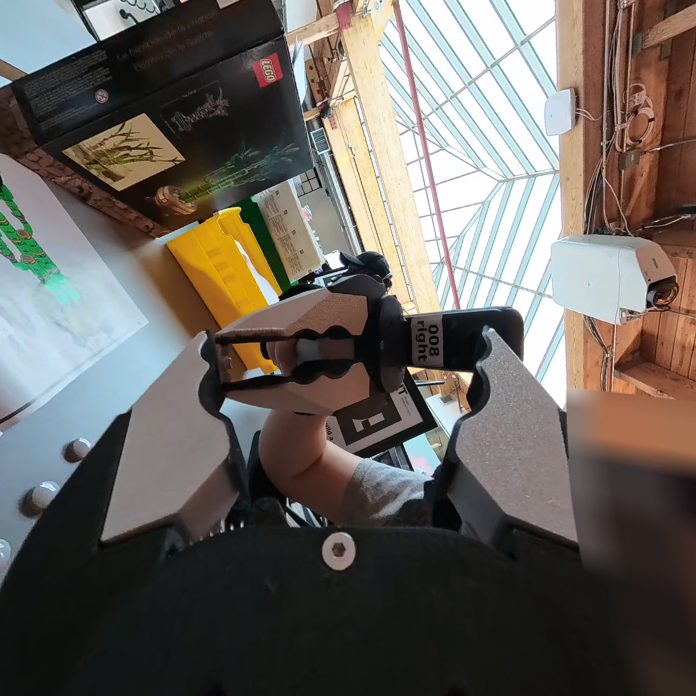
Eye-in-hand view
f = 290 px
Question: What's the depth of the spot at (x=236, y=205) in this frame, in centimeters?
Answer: 78 centimeters

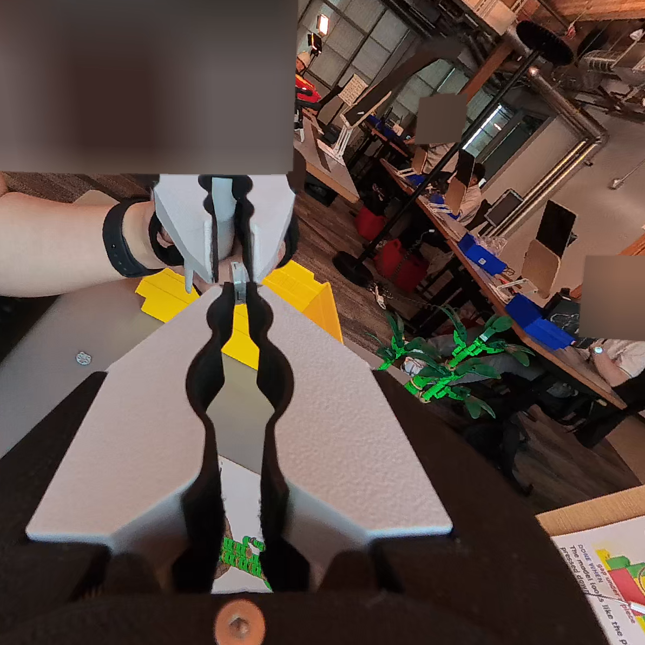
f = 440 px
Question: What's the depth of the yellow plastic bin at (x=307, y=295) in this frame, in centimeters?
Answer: 80 centimeters

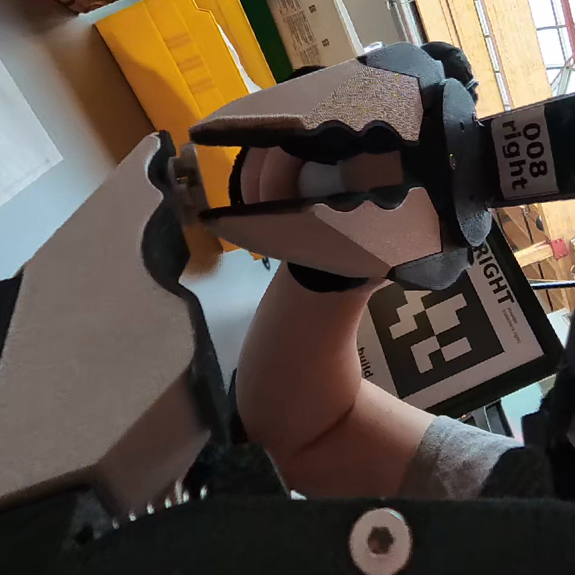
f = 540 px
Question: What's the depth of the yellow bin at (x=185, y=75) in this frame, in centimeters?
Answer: 51 centimeters

